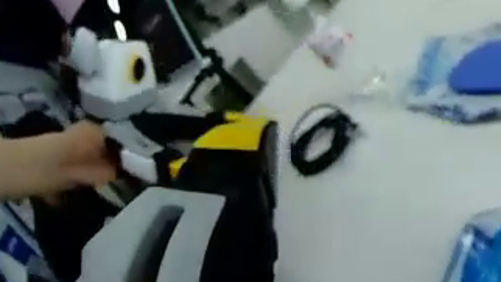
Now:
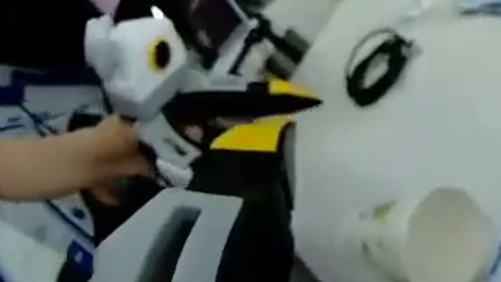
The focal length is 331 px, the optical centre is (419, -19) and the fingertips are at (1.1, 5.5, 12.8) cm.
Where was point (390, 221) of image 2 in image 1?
out of view
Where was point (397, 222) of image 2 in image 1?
out of view
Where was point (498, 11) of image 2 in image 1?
[442, 115]
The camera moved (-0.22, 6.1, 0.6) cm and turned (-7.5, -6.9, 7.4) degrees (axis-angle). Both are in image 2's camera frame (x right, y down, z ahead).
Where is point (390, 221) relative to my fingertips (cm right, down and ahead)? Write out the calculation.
In image 1: out of view, so can't triangulate
Depth by eye ~ 15.3 cm
Right of the camera ~ -1.7 cm
Down from the camera ~ 13.7 cm
Offset = (right, down, depth) - fingertips = (-1.7, 13.7, 15.3) - (1.1, 5.5, 12.8) = (-2.8, 8.2, 2.5) cm
Between the fingers? no
